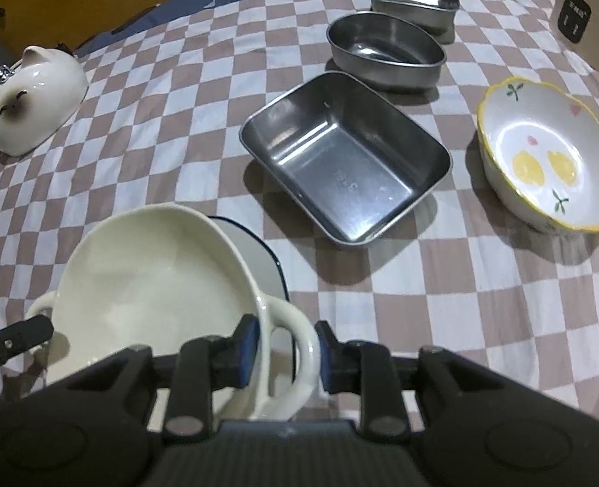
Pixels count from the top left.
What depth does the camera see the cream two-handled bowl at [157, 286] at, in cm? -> 20.4
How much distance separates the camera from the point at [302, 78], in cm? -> 31.7
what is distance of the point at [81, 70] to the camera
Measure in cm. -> 38.7
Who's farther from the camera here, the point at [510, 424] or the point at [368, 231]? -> point at [368, 231]
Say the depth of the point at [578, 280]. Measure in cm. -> 19.9
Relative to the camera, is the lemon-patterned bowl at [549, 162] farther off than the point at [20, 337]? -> yep
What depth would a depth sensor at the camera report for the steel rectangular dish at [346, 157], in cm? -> 27.2
